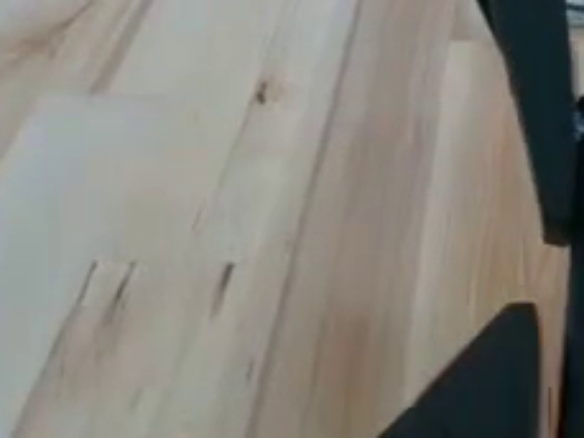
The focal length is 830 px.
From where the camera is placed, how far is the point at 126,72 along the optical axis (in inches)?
11.68

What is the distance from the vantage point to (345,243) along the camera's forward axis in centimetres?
22.5

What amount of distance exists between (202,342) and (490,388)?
0.468 ft

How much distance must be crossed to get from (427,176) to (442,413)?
0.167 m

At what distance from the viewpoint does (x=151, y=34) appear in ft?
1.017

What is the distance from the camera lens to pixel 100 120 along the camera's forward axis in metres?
0.282

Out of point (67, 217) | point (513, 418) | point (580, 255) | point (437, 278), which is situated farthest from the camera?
point (67, 217)

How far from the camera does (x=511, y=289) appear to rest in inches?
7.98

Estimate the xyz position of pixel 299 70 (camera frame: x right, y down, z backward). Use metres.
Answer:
(0.003, -0.049, -0.280)

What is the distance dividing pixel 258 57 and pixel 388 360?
0.430 feet

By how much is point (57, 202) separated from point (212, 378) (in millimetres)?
82

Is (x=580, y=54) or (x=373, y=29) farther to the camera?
(x=373, y=29)

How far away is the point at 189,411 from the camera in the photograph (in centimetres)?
20.1

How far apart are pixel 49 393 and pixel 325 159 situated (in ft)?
0.309

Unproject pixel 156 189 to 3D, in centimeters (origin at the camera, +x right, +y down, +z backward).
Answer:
(-3.7, -0.8, -25.4)

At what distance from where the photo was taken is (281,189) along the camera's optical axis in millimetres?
244

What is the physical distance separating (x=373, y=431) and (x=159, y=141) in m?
0.123

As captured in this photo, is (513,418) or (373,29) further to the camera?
(373,29)

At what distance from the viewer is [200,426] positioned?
0.198 meters

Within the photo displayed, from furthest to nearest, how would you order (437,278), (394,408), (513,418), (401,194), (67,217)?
1. (67,217)
2. (401,194)
3. (437,278)
4. (394,408)
5. (513,418)

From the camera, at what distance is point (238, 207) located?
0.242 m

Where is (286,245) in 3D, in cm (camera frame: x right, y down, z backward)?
(0.0, 0.7, -23.0)

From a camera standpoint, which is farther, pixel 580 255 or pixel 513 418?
pixel 580 255
